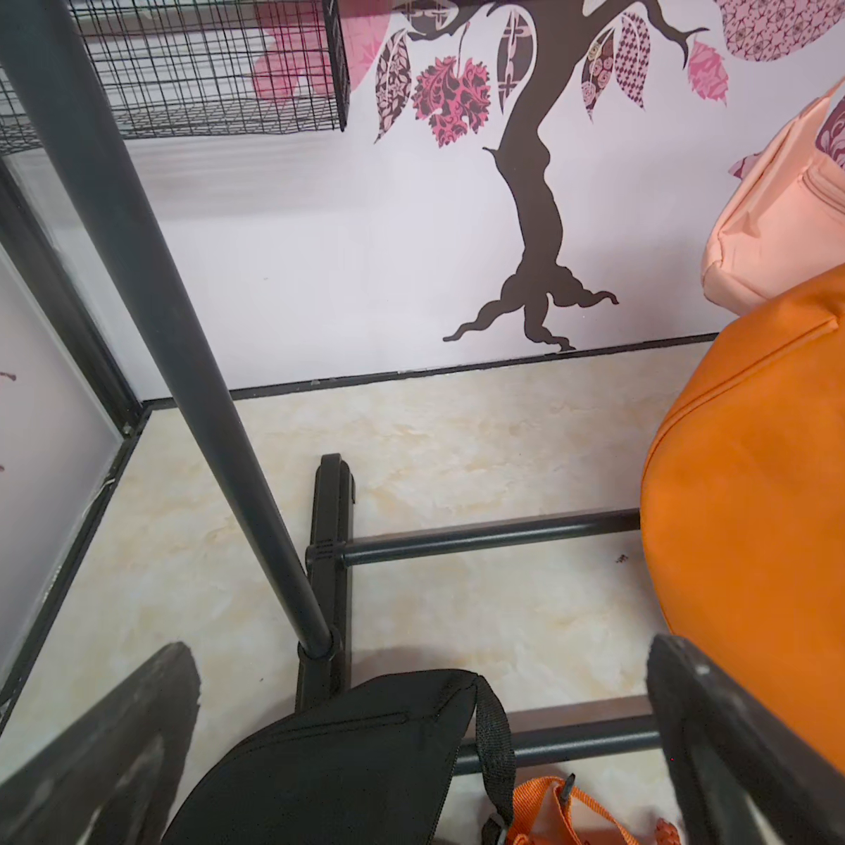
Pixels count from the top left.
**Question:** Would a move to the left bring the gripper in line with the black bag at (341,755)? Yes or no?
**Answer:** yes

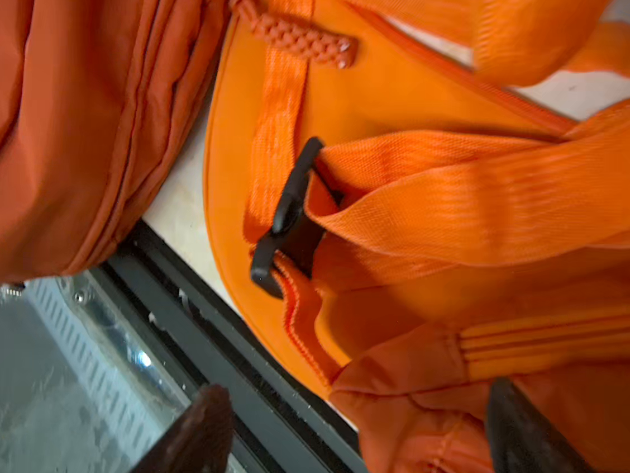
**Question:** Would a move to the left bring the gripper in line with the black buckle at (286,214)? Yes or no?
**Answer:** yes

